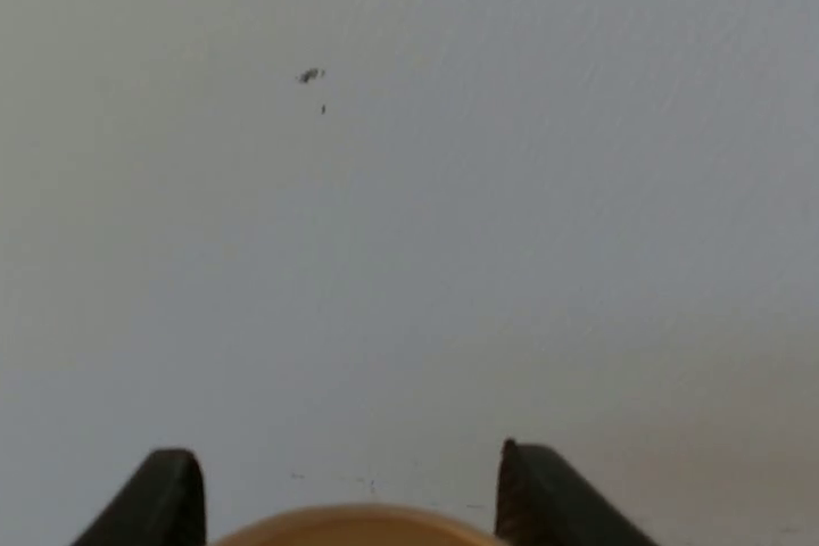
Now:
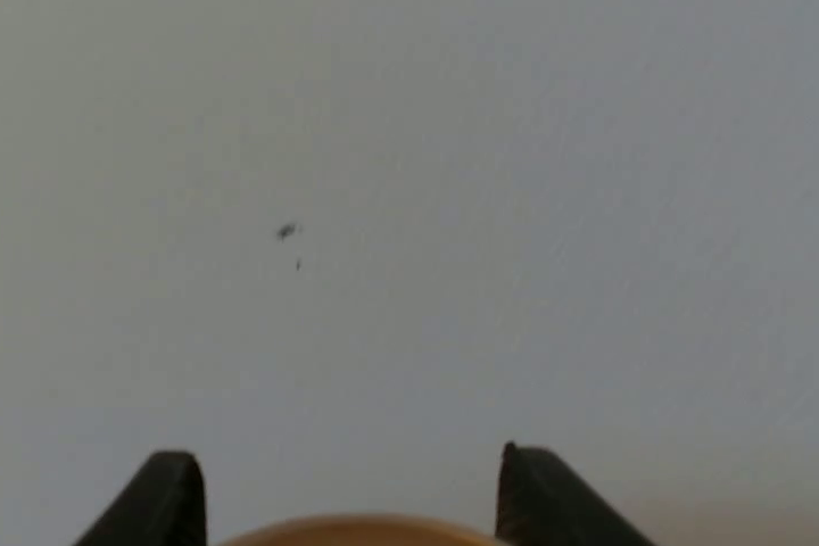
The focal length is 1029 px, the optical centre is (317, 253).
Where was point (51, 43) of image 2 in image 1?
out of view
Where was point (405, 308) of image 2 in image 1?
[425, 146]
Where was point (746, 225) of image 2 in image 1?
[780, 28]
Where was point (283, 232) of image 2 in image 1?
[295, 76]
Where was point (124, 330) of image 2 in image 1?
[147, 189]
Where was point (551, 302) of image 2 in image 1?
[575, 127]
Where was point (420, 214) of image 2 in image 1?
[433, 44]
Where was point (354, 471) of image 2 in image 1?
[386, 316]
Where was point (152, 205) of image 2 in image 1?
[161, 57]
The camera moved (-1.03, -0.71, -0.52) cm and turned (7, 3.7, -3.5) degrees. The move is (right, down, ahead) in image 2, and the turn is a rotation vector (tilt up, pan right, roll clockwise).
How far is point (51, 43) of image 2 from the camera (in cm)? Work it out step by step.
Match in image 1: out of view, so can't triangulate
Depth ≈ 23.0 cm
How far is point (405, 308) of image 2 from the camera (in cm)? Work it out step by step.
Match in image 1: (425, 146)
Lens distortion: small
With the camera's turn undone = (425, 146) rotated by (-7, -3.7, 3.5) degrees = (360, 277)
Disparity in x = 360 - 405 = -45 px
Pixels from centre = 360 - 317 = 43 px
Depth = (focal length × move right - pixels from centre × move ahead) / disparity = (1029 × (-1.03) - 43 × (-0.52)) / (-45) = (-1059.87 - (-22.36)) / (-45) = -1037.51 / (-45) = 23.1 cm
